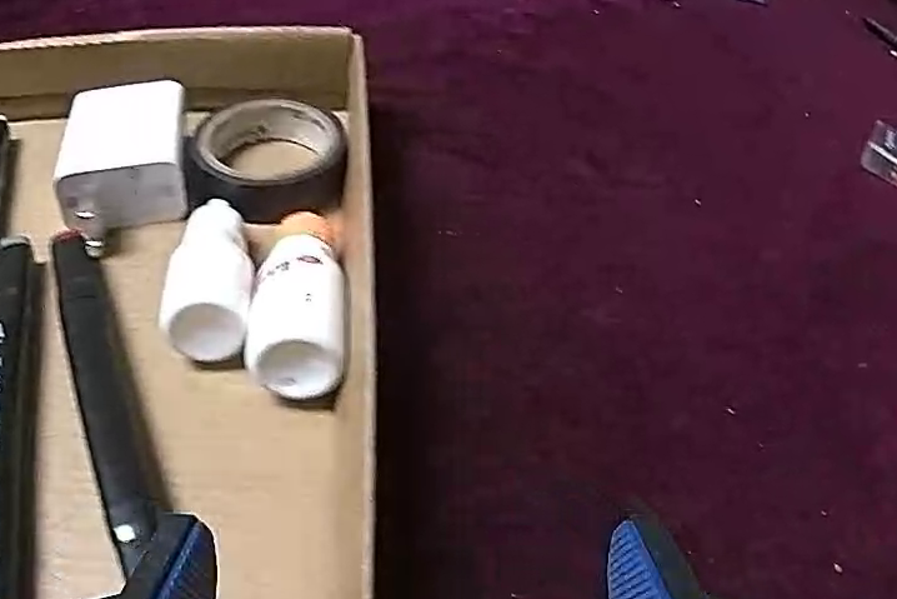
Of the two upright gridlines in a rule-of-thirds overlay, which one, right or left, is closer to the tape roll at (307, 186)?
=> left
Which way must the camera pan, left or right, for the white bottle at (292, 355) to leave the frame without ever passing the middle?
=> right
